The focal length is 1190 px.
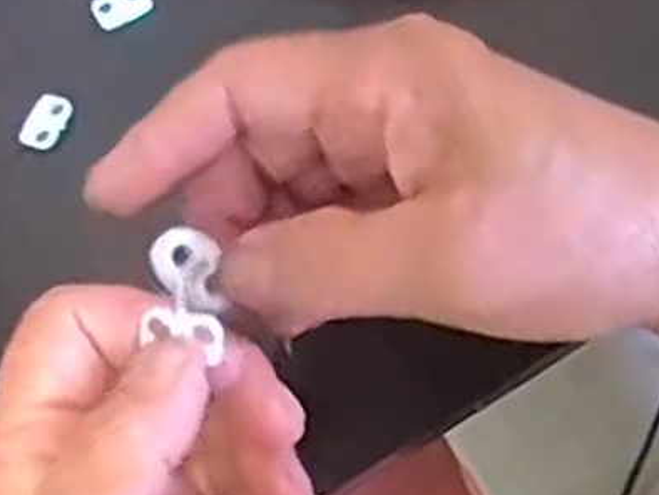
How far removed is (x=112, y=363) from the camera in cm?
26.2

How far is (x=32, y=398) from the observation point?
25.5cm

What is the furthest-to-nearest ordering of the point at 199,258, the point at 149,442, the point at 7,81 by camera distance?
1. the point at 7,81
2. the point at 199,258
3. the point at 149,442

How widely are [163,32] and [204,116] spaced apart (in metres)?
0.138

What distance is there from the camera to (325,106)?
0.854 feet

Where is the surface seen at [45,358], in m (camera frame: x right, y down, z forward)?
(-0.060, 0.024, 0.257)

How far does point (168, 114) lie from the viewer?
10.58 inches

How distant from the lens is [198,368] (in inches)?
10.13

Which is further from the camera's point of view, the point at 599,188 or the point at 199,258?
the point at 199,258

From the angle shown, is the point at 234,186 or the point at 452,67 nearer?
the point at 452,67

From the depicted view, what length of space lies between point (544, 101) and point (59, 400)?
0.402ft

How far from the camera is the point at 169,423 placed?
24.6cm

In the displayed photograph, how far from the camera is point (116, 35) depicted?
1.295ft

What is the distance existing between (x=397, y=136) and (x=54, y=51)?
175 mm

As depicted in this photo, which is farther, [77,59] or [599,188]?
[77,59]

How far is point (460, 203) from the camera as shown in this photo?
0.806 ft

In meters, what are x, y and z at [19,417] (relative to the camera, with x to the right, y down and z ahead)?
(-0.066, 0.036, 0.255)

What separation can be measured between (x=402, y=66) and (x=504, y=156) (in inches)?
1.15

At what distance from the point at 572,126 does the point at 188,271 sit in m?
0.093

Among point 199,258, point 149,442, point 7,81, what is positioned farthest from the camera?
point 7,81

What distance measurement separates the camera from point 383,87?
25.4 cm

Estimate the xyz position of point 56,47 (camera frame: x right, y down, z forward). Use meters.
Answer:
(-0.089, -0.065, 0.392)
